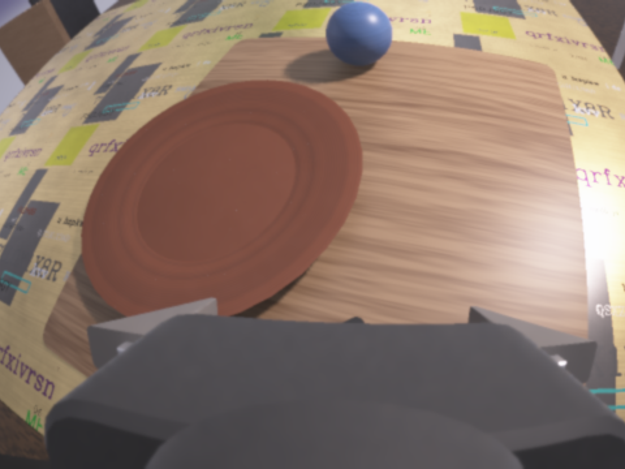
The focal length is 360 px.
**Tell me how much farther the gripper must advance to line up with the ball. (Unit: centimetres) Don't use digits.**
Seventeen centimetres

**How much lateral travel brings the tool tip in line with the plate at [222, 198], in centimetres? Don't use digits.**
Left by nine centimetres

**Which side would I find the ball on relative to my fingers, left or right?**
Right

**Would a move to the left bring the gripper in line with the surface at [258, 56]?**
Yes

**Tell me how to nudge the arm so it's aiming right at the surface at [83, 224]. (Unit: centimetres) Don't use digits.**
Left by twenty-two centimetres and up by three centimetres

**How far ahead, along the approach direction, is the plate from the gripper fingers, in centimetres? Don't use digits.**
Twelve centimetres

